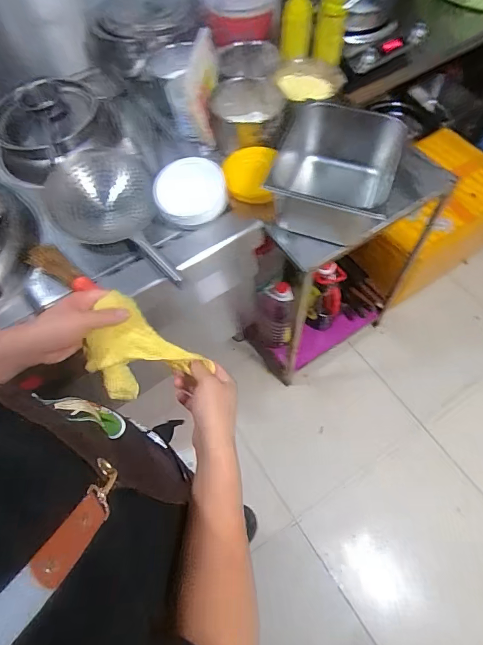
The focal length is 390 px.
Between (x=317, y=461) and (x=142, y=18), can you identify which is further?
(x=317, y=461)

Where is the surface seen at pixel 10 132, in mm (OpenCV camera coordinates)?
(-660, -542, 1120)

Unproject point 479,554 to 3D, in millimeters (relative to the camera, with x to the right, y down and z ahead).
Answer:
(763, 746, 1259)

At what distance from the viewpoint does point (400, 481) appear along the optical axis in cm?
141.3

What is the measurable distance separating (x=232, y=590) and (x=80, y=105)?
52.86 inches

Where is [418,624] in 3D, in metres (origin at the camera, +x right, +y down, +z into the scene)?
(0.533, 0.911, 1.184)

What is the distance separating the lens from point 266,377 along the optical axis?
5.405 feet

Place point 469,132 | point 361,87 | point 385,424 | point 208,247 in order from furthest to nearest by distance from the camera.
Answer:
point 469,132 → point 385,424 → point 361,87 → point 208,247

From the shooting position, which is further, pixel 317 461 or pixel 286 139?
pixel 317 461

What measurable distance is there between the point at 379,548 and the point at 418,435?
423 mm

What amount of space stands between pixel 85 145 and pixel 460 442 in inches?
66.37

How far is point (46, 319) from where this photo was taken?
1.588 feet

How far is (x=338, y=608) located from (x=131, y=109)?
1686mm

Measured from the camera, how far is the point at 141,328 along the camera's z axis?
0.527 m

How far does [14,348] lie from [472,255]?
201.0 cm

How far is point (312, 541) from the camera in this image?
4.399 feet

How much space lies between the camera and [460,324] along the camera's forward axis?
172.3cm

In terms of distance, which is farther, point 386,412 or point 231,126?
point 386,412

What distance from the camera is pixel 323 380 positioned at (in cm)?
159.7

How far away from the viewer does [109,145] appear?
1077mm

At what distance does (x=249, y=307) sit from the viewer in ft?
5.008

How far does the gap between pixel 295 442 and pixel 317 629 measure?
0.591 metres

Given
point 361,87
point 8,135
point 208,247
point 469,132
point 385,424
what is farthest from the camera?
point 469,132
